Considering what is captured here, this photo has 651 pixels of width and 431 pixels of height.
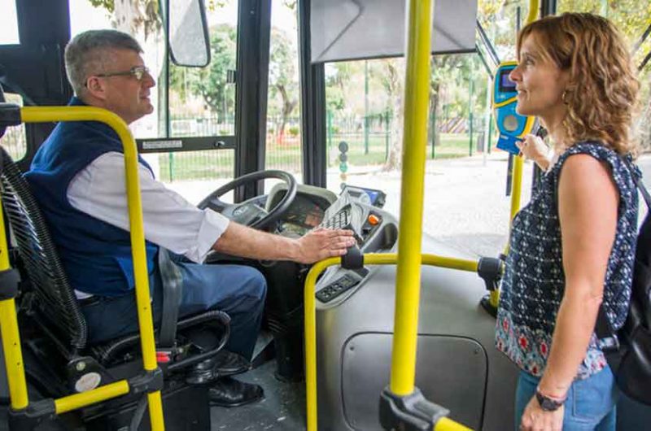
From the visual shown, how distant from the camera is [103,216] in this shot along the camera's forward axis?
1.45 metres

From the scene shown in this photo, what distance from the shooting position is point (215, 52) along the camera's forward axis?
257 cm

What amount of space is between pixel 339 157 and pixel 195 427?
1622 mm

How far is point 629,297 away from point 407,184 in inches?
22.4

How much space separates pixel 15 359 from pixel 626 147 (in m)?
1.27

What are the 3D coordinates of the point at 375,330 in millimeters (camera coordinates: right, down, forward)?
(146, 336, 1618)

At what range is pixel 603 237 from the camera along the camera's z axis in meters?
0.86

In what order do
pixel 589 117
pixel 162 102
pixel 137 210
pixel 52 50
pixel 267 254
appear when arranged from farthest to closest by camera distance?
pixel 162 102 > pixel 52 50 > pixel 267 254 > pixel 137 210 > pixel 589 117

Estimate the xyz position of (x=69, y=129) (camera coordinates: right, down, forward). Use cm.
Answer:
(-69, -23, 149)

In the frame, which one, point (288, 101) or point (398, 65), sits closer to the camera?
point (398, 65)

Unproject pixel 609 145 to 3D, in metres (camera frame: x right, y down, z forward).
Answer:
(0.48, -0.12, 0.94)

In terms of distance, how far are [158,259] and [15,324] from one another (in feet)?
1.55

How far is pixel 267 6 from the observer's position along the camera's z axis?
262cm

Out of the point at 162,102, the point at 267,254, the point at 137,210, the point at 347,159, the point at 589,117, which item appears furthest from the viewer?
the point at 347,159

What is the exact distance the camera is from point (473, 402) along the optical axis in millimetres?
1561

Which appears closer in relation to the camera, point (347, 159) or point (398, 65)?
point (398, 65)

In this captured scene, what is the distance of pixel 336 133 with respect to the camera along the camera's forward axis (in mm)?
2992

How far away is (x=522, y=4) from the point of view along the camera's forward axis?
1.67m

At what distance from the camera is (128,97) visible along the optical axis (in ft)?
5.67

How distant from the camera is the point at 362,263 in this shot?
1.47 meters

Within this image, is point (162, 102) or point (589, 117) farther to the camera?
point (162, 102)

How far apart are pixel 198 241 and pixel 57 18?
1.14 m

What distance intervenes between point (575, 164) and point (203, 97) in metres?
1.98
